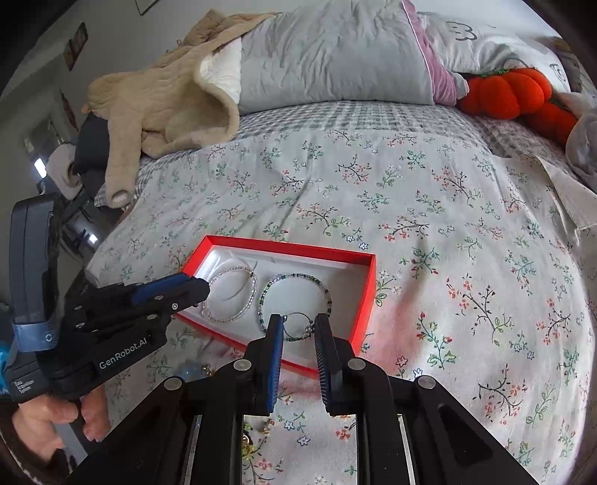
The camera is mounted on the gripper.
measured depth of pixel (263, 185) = 15.3 in
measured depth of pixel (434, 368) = 5.8 in
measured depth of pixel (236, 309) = 7.6 in
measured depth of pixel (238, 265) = 8.8 in
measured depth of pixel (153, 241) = 14.2 in
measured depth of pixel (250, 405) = 2.5 in
